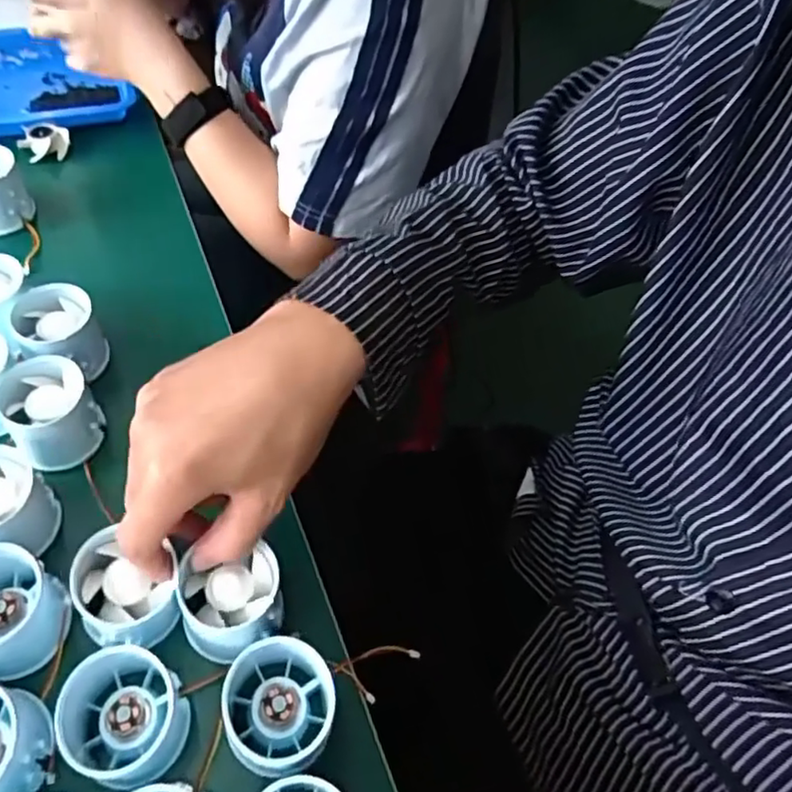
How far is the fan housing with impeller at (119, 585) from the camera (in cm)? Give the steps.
Opposite edges: (112, 525), (112, 646)
True size ≈ 6.4 cm
Size in pixels = 646 − 525 = 121 px
Focal length ≈ 640 px
Depth = focal length × true size ÷ size in pixels = 640 × 6.4 ÷ 121 = 33.9 cm
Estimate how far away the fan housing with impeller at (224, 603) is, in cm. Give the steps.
Opposite edges: (262, 541), (210, 661)
True size ≈ 7.0 cm
Size in pixels = √((262 − 210)² + (661 − 541)²) = 131 px
Depth = focal length × true size ÷ size in pixels = 640 × 7.0 ÷ 131 = 34.2 cm
